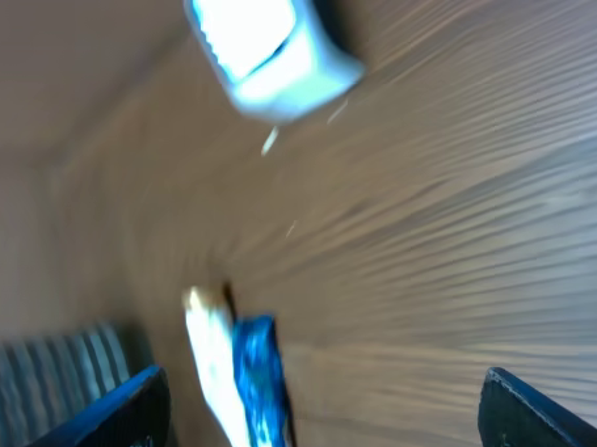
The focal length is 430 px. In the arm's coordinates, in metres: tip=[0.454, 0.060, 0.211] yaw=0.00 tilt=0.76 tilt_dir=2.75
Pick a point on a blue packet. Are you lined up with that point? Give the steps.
Blue packet: pixel (257, 366)
Going straight down, the gripper lands at: (562, 247)
Offset right in the picture ≈ -0.271 m
Offset up in the picture ≈ -0.162 m
Picture right, in the arm's axes = (cos(yaw), sin(yaw)) = (cos(0.00), sin(0.00)) = (1.000, 0.000)
Picture up, in the arm's axes = (-sin(yaw), cos(yaw)) = (0.000, 1.000)
Move = offset right × picture right + offset up × picture up = -0.271 × (1.000, 0.000) + (-0.162) × (0.000, 1.000) = (-0.271, -0.162) m
New position = tip + move = (0.454, 0.060) + (-0.271, -0.162) = (0.183, -0.102) m
Distance to move = √((-0.271)² + (-0.162)²) = 0.316 m
Lined up (within 0.02 m)? 0.316 ≥ 0.02, so no
